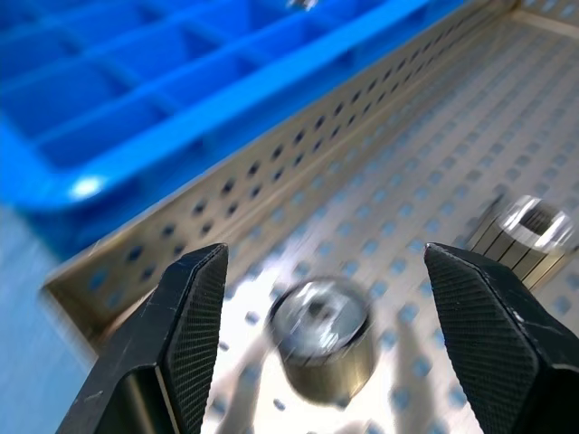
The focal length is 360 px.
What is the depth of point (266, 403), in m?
0.128
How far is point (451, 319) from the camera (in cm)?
8.9
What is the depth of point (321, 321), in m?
0.126
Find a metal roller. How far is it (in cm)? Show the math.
Location: (320, 321)
Edges: (314, 279), (330, 402)
Apparent span = √((330 - 314)² + (402 - 279)²) = 124 px
Real span ≈ 4.4 cm
Distance from the camera = focal length · real span / apparent span = 360 · 4.4 / 124 = 12.8 cm
